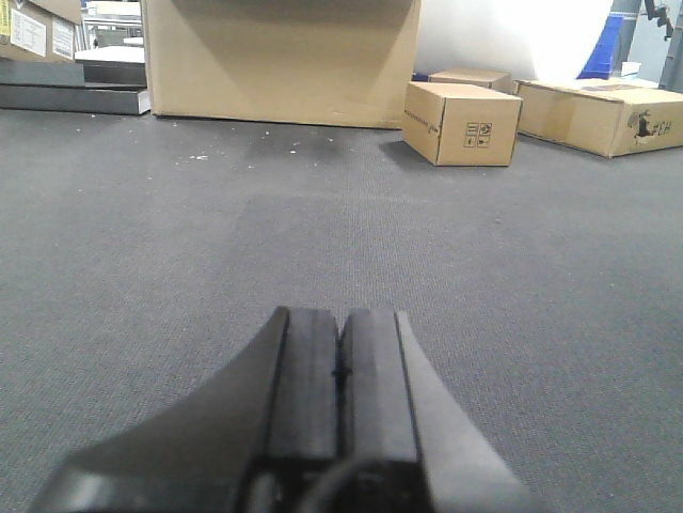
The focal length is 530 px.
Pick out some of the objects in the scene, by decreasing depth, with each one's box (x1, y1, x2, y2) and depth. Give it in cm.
- small brown cardboard box: [429, 67, 513, 93]; 94.5 cm
- large cardboard box: [143, 0, 420, 128]; 88.7 cm
- large cardboard box: [519, 79, 683, 158]; 81.6 cm
- small brown cardboard box: [402, 82, 522, 166]; 70.5 cm

